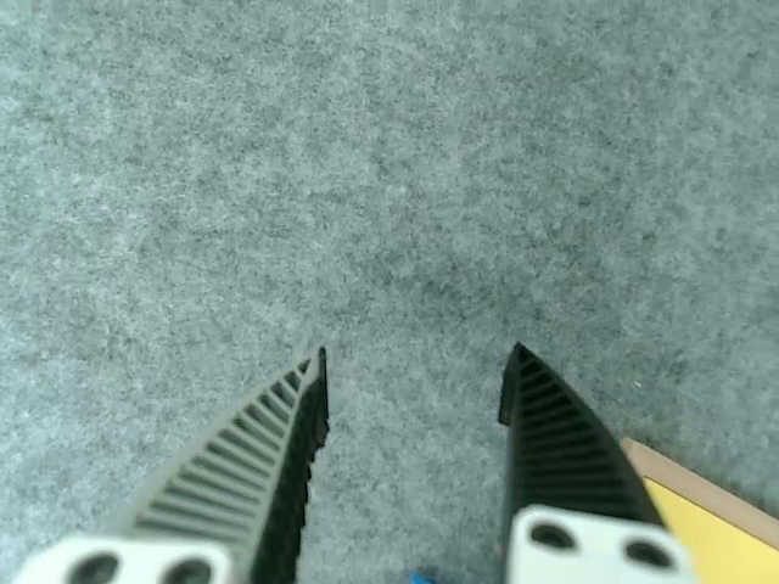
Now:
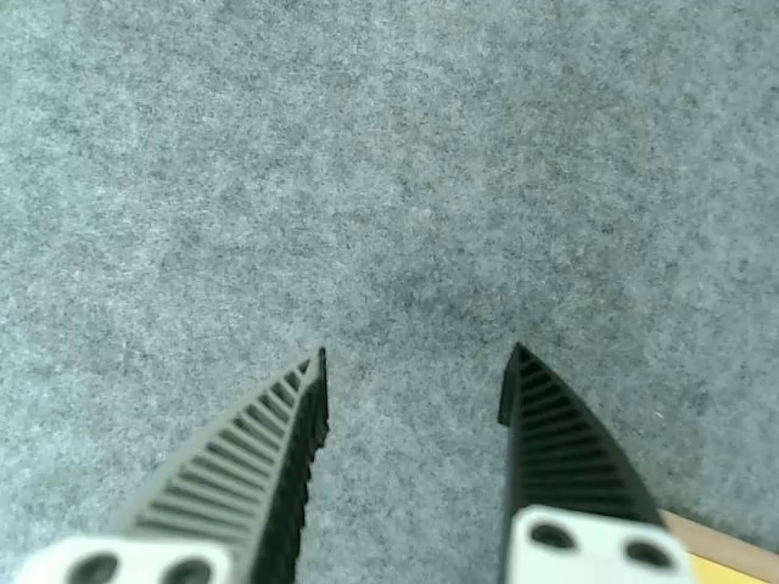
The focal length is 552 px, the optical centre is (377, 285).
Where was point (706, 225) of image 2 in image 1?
[683, 195]
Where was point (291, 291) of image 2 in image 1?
[270, 272]
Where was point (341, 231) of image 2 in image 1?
[318, 212]
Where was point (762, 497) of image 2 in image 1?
[741, 461]
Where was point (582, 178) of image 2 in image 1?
[558, 151]
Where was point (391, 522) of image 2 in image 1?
[376, 495]
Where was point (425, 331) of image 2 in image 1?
[404, 308]
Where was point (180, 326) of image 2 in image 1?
[162, 310]
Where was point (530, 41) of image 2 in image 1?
[503, 14]
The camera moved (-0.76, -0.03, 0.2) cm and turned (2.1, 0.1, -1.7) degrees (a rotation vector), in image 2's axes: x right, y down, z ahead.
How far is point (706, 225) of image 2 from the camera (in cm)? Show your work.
Same point in image 1: (683, 195)
Lens distortion: small
With the camera's turn undone = (683, 195) rotated by (-2.1, -0.1, 1.7) degrees = (682, 225)
Parallax in x = 682 - 706 = -24 px
Pixels from centre = 682 - 377 = 305 px
Depth = (focal length * move right - pixels from centre * move ahead) / parallax = (552 * (-0.76) - 305 * 0.2) / (-24) = (-419.52 - 61) / (-24) = -480.52 / (-24) = 20.0 cm
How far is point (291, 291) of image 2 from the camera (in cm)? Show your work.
Same point in image 1: (270, 272)
Lens distortion: small
With the camera's turn undone = (270, 272) rotated by (-2.1, -0.1, 1.7) degrees = (269, 289)
Parallax in x = 269 - 291 = -22 px
Pixels from centre = 269 - 377 = -108 px
Depth = (focal length * move right - pixels from centre * move ahead) / parallax = (552 * (-0.76) - (-108) * 0.2) / (-22) = (-419.52 - (-21.6)) / (-22) = -397.92 / (-22) = 18.1 cm
